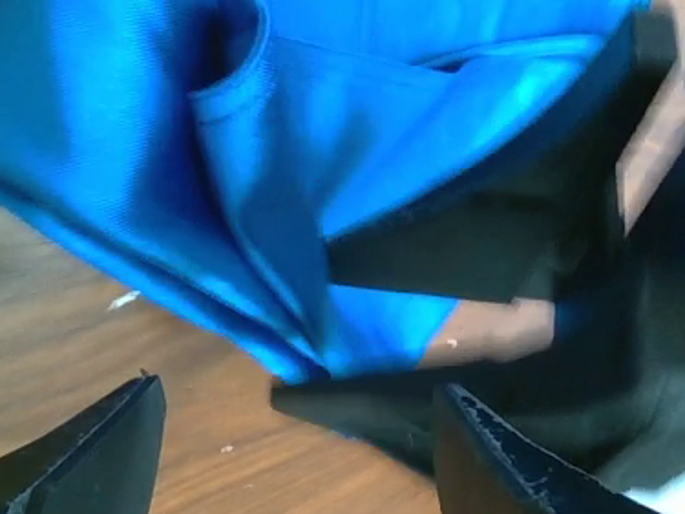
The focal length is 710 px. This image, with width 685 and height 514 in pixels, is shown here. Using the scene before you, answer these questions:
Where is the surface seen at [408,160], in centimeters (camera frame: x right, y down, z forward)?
(2.4, -3.5, 25.7)

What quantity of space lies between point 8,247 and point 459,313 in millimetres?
234

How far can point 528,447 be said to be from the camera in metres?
0.105

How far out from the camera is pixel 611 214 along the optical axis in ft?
0.599

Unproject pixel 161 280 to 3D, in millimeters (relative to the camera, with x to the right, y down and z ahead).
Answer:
(-46, 6, 182)

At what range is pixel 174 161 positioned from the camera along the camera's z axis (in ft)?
0.555

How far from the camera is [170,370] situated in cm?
21.7

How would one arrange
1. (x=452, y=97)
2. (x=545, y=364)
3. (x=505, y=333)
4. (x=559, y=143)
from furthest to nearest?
(x=505, y=333) > (x=452, y=97) > (x=559, y=143) > (x=545, y=364)

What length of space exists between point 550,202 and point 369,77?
0.246 feet

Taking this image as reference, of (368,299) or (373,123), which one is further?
(368,299)

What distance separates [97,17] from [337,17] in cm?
8.1

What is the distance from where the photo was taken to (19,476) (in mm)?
90

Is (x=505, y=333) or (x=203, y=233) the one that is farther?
(x=505, y=333)

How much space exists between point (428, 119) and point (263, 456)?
0.142m

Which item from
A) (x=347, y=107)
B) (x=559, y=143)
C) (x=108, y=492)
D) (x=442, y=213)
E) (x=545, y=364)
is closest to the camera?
(x=108, y=492)

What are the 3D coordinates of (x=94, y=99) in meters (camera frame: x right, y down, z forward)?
(-0.052, -0.033, 0.150)

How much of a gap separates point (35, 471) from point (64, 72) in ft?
0.279

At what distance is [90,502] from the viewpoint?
10.1 centimetres

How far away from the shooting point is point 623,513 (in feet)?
0.267

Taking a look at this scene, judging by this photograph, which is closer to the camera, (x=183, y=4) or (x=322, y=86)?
(x=183, y=4)

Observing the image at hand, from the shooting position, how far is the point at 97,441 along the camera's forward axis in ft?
0.344

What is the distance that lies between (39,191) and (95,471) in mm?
68

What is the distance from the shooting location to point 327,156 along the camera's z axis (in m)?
0.228
